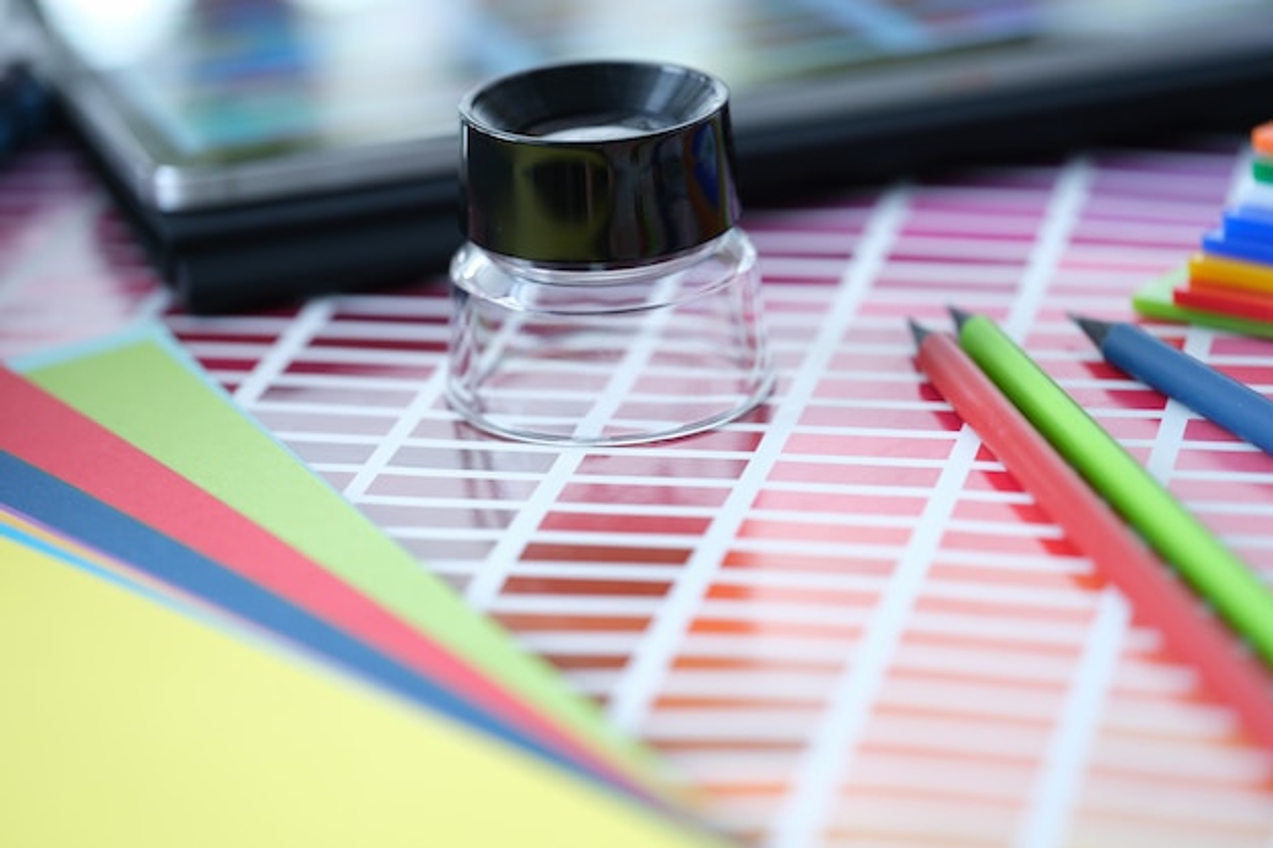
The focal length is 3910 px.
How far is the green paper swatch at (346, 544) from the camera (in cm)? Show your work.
Opposite edges: (25, 358), (648, 767)
Real span ≈ 10.2 cm
Apparent span = sqrt((648 - 25)^2 + (767 - 358)^2) = 745 px
Distance = focal length * real span / apparent span = 3910 * 10.2 / 745 = 53.5 cm
